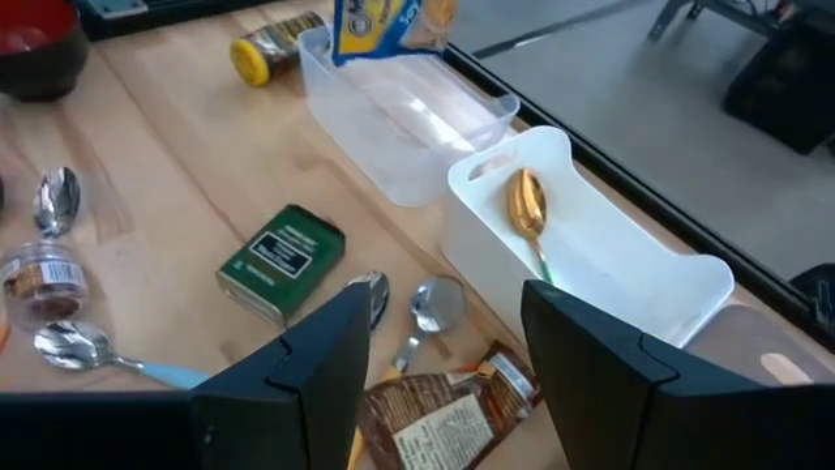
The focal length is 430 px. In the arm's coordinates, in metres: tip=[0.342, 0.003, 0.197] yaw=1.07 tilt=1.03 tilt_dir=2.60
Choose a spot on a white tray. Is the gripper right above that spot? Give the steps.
White tray: at (659, 287)
Spot straight below the gripper: (404, 463)
Offset right in the image ≈ 0.212 m
Offset up in the image ≈ 0.135 m
Image right, in the arm's axes = (cos(yaw), sin(yaw)) = (cos(1.07), sin(1.07)) = (0.480, 0.877)
Image up, in the arm's axes = (-sin(yaw), cos(yaw)) = (-0.877, 0.480)
Move = offset right × image right + offset up × image up = 0.212 × (0.480, 0.877) + 0.135 × (-0.877, 0.480) = (-0.017, 0.251) m
Goal = tip + move = (0.342, 0.003) + (-0.017, 0.251) = (0.325, 0.254) m
Length of the move = √((-0.017)² + 0.251²) = 0.252 m
Lined up (within 0.02 m)? 0.252 ≥ 0.02, so no
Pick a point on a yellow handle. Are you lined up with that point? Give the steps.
Yellow handle: at (393, 374)
Spot straight below the gripper: (404, 463)
Offset right in the image ≈ -0.009 m
Offset up in the image ≈ 0.056 m
Image right, in the arm's axes = (cos(yaw), sin(yaw)) = (cos(1.07), sin(1.07)) = (0.480, 0.877)
Image up, in the arm's axes = (-sin(yaw), cos(yaw)) = (-0.877, 0.480)
Move = offset right × image right + offset up × image up = -0.009 × (0.480, 0.877) + 0.056 × (-0.877, 0.480) = (-0.053, 0.019) m
Goal = tip + move = (0.342, 0.003) + (-0.053, 0.019) = (0.289, 0.022) m
Length of the move = √((-0.053)² + 0.019²) = 0.056 m
Lined up (within 0.02 m)? 0.056 ≥ 0.02, so no
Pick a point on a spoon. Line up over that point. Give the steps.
Spoon: at (71, 344)
Spot straight below the gripper: (404, 463)
Offset right in the image ≈ -0.221 m
Offset up in the image ≈ 0.059 m
Image right, in the arm's axes = (cos(yaw), sin(yaw)) = (cos(1.07), sin(1.07)) = (0.480, 0.877)
Image up, in the arm's axes = (-sin(yaw), cos(yaw)) = (-0.877, 0.480)
Move = offset right × image right + offset up × image up = -0.221 × (0.480, 0.877) + 0.059 × (-0.877, 0.480) = (-0.158, -0.165) m
Goal = tip + move = (0.342, 0.003) + (-0.158, -0.165) = (0.184, -0.162) m
Length of the move = √((-0.158)² + (-0.165)²) = 0.228 m
Already lined up (within 0.02 m)? 0.228 ≥ 0.02, so no
